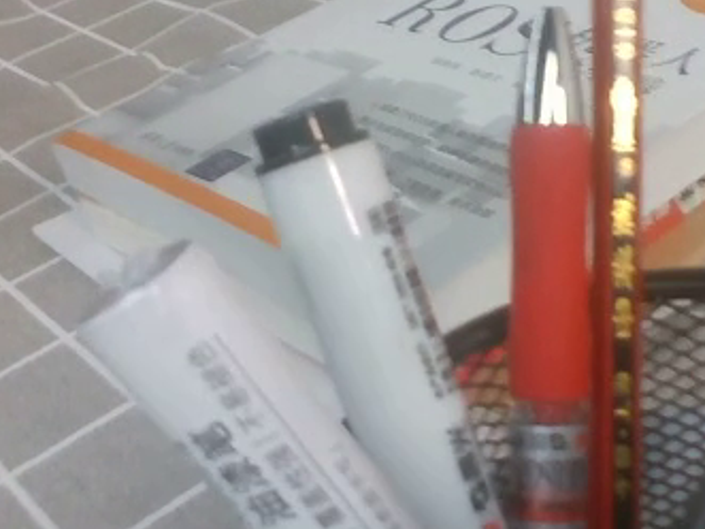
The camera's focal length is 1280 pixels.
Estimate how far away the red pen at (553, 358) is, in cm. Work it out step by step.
Real size ≈ 1.1 cm
Edge pixels: (509, 358), (588, 359)
Size in pixels = √((588 − 509)² + (359 − 358)²) = 79 px
Distance from the camera = focal length × real size / size in pixels = 1280 × 1.1 / 79 = 17.8 cm
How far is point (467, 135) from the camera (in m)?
0.354
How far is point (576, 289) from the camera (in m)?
0.176
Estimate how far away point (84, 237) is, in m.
0.429
